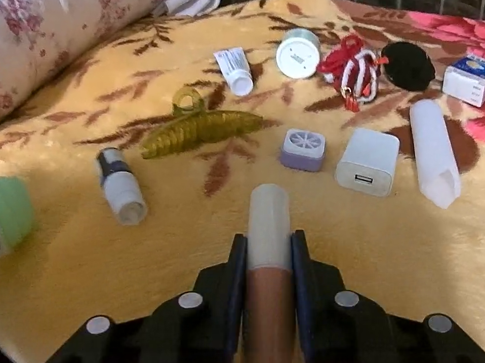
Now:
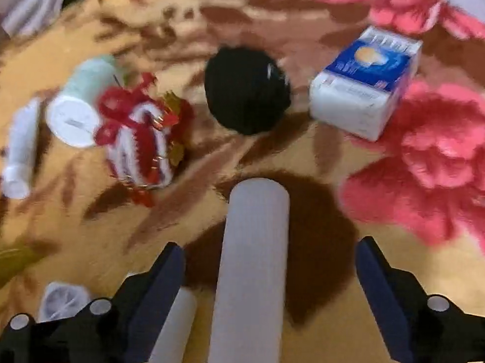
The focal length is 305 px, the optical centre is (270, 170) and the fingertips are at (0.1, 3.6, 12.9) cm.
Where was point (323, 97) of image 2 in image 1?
[452, 77]
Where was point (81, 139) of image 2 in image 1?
[297, 71]
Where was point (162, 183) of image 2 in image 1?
[368, 97]
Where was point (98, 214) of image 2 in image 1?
[316, 110]
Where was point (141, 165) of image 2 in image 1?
[363, 80]
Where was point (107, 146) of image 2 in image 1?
[325, 74]
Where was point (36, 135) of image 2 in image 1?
[248, 65]
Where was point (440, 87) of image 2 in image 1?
out of view
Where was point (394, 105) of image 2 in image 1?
out of view
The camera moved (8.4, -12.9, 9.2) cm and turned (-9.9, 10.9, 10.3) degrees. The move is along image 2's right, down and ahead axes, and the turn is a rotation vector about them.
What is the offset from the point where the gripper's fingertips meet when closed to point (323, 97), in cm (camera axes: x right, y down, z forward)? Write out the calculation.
Same point in image 1: (452, 77)
Lens distortion: too large to triangulate
Depth ≈ 18.9 cm
Right of the camera ≈ 3.4 cm
Down from the camera ≈ -4.7 cm
Offset = (right, down, depth) - fingertips = (3.4, -4.7, 18.9) - (0.1, 3.6, 12.9) = (3.3, -8.3, 6.0) cm
Is that point where the fingertips would close? no
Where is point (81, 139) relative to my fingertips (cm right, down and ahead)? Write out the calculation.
Same point in image 1: (297, 71)
Lens distortion: too large to triangulate
Depth ≈ 18.8 cm
Right of the camera ≈ -13.6 cm
Down from the camera ≈ -2.2 cm
Offset = (right, down, depth) - fingertips = (-13.6, -2.2, 18.8) - (0.1, 3.6, 12.9) = (-13.7, -5.8, 5.9) cm
Is that point where the fingertips would close? no
